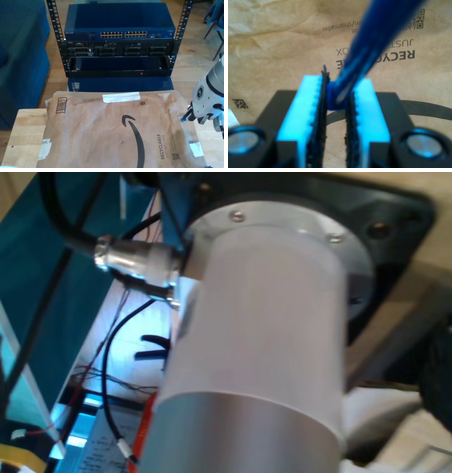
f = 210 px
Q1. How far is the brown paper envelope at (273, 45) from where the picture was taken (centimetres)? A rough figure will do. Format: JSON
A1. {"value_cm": 25}

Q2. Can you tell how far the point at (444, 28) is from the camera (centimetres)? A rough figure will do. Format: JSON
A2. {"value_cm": 23}

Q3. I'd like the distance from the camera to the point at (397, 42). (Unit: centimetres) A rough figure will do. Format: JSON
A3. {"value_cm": 24}

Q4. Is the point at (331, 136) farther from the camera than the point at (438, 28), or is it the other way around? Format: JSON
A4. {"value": "point at (331, 136)"}

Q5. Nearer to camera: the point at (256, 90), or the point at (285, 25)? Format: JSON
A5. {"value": "point at (285, 25)"}

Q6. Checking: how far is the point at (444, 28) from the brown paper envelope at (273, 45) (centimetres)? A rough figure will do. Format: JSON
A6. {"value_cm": 19}

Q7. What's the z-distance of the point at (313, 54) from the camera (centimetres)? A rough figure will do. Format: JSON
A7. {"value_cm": 25}

